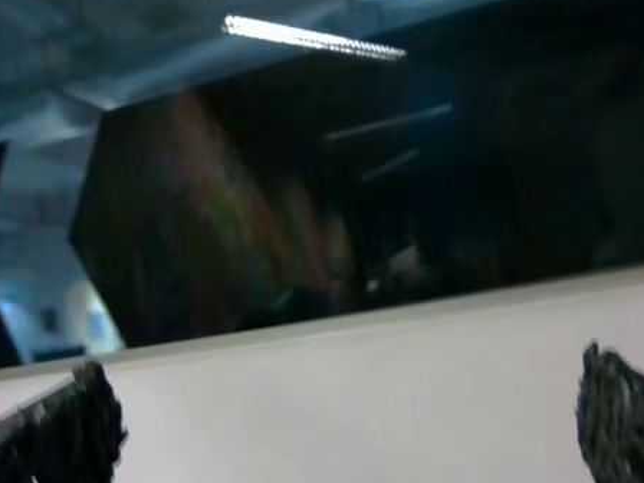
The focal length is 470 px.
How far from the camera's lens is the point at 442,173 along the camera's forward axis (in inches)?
25.28

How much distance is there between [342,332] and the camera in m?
0.670

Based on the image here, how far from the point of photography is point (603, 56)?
0.593 m

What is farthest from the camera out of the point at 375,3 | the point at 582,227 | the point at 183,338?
the point at 183,338

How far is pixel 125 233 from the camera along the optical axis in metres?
0.767

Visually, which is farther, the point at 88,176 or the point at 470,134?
the point at 88,176

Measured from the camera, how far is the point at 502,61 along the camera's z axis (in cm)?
62.2

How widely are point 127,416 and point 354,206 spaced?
0.488 m

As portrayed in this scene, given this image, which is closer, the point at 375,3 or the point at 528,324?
the point at 528,324

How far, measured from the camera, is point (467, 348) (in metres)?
0.625

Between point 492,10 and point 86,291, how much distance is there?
2.483 ft

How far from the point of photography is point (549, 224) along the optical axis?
61.0 centimetres

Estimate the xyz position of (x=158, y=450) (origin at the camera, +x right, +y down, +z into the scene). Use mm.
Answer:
(-251, 323, 726)

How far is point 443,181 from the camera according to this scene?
642 mm

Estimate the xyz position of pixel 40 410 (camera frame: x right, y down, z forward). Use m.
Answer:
(-0.046, 0.028, 0.078)

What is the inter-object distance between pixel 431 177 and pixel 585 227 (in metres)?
0.211

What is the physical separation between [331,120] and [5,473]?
65.3 cm

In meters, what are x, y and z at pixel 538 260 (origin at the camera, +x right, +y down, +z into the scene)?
(0.289, 0.026, 0.613)

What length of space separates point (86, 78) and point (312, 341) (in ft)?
1.893

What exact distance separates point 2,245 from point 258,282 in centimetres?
48.8

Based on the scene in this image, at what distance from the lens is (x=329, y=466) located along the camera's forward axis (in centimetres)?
65.7

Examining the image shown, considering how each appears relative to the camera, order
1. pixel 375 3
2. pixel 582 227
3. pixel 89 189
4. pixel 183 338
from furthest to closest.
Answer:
pixel 89 189 > pixel 183 338 > pixel 375 3 > pixel 582 227

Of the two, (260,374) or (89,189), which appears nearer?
(260,374)
